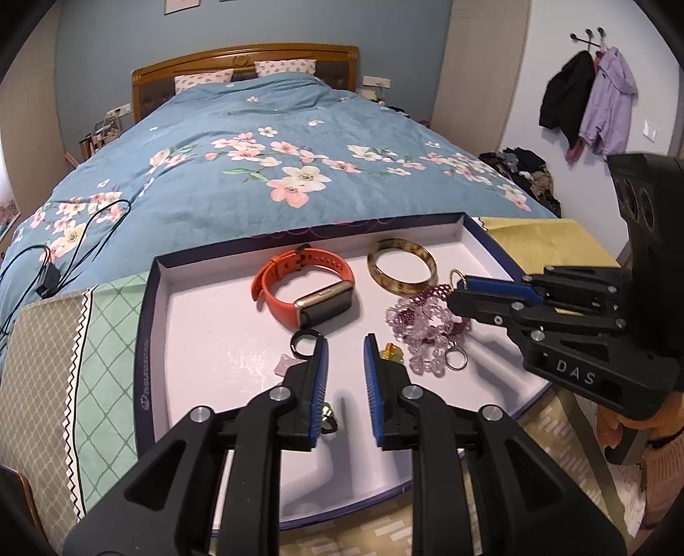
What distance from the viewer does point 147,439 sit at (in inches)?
3.36

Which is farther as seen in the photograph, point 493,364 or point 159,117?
point 159,117

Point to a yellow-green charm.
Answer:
(390, 353)

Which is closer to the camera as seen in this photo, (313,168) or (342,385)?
(342,385)

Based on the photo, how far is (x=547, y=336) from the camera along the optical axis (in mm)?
90

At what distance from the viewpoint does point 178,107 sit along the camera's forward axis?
3.627 ft

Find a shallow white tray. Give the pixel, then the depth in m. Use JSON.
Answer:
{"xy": [205, 333], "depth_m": 0.163}

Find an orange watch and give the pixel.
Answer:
(312, 291)

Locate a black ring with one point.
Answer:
(305,343)

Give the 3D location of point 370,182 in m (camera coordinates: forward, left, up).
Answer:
(0.512, -0.052, 0.189)

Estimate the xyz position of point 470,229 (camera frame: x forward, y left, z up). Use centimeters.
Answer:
(25.7, -13.5, 5.0)

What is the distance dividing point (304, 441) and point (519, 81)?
2219 millimetres

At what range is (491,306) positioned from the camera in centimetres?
13.5

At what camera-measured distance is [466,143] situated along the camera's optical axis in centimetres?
191.0

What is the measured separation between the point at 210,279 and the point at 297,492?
6.55 inches

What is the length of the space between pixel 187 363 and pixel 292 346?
74 mm

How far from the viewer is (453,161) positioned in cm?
77.1

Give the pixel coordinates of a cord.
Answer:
(327, 417)

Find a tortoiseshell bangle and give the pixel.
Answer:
(402, 267)

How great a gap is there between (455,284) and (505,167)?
160.5 cm

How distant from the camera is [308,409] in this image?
0.251 ft

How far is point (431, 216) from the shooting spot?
0.249 meters
